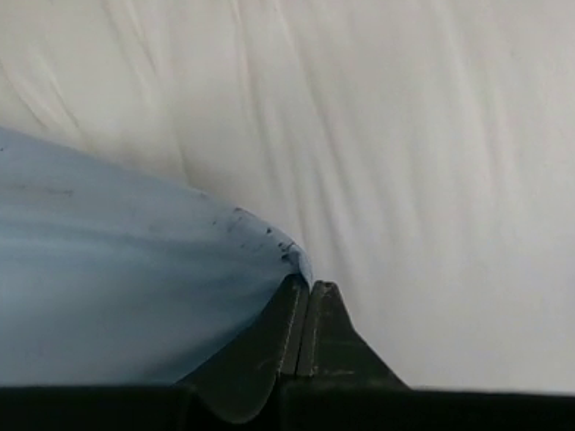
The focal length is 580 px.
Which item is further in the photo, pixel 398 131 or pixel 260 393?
pixel 398 131

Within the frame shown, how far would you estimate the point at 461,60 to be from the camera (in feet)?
0.625

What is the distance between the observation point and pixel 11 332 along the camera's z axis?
167 millimetres

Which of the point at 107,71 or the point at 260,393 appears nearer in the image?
the point at 260,393

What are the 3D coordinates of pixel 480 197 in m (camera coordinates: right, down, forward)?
(0.066, -0.006, 0.194)

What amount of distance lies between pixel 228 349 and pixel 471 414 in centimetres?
6.8

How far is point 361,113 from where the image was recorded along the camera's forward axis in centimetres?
19.1

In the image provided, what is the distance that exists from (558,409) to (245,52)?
17.2 centimetres

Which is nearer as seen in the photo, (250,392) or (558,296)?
(250,392)

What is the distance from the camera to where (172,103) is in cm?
18.7

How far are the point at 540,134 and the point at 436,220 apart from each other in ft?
0.152

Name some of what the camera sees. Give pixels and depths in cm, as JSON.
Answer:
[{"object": "white pillow", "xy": [449, 134], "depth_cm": 19.1}]

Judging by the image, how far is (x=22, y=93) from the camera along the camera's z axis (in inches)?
7.02

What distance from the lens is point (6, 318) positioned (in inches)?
6.57

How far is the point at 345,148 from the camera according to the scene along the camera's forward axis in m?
0.191

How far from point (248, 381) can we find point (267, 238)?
8.8 cm

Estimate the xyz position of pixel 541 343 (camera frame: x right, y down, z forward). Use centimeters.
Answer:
(9.7, 4.9, 21.2)

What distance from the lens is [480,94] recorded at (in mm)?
191
